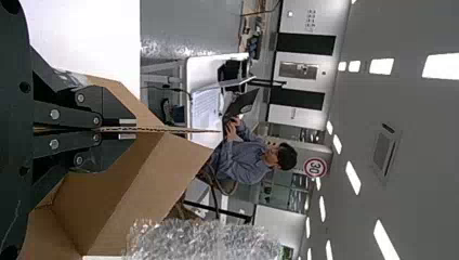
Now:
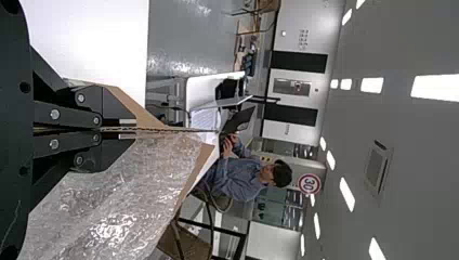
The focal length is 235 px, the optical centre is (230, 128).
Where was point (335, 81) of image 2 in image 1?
[342, 64]
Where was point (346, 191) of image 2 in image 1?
[352, 174]
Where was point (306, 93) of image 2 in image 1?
[313, 77]
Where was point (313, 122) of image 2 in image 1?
[320, 106]
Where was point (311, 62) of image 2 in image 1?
[318, 44]
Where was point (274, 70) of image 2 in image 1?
[280, 53]
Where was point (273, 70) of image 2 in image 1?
[279, 53]
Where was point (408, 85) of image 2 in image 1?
[420, 65]
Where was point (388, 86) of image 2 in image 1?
[398, 67]
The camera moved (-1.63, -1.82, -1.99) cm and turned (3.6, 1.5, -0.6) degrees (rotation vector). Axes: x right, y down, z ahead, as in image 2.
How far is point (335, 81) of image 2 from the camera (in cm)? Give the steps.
In image 1: (342, 64)
Lens distortion: small
Corrected for the turn = (342, 64) rotated by (-3.6, -1.5, 0.6) degrees = (334, 81)
Shift in x = 334 - 335 = -1 px, too small to triangulate
Depth ≈ 834.1 cm
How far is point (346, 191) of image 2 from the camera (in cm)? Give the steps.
In image 1: (352, 174)
Lens distortion: small
Corrected for the turn = (352, 174) rotated by (-3.6, -1.5, 0.6) degrees = (345, 190)
Shift in x = 345 - 346 = -1 px, too small to triangulate
Depth ≈ 509.3 cm
